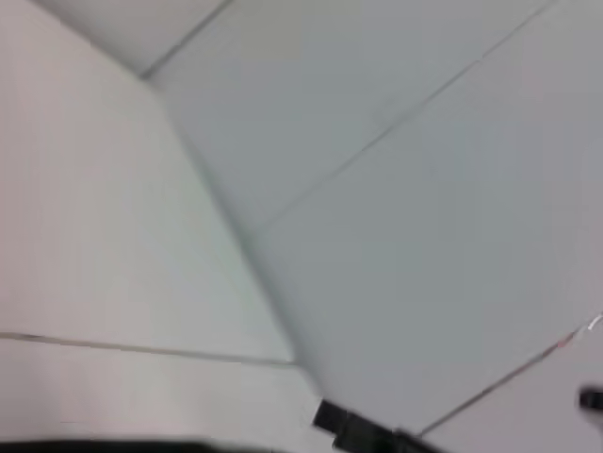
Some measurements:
* **range to the surface at (309, 145):** 91.1 centimetres.
* **the surface at (540, 200) distance to camera:** 76.2 centimetres.
* **closer to camera (the surface at (506, 290) vs the surface at (21, 431)):** The surface at (21, 431).
* **the surface at (65, 364) observed depth:** 41.3 centimetres.
* **depth at the surface at (560, 51):** 78.2 centimetres.
* **the surface at (429, 155) camera depth:** 83.2 centimetres.
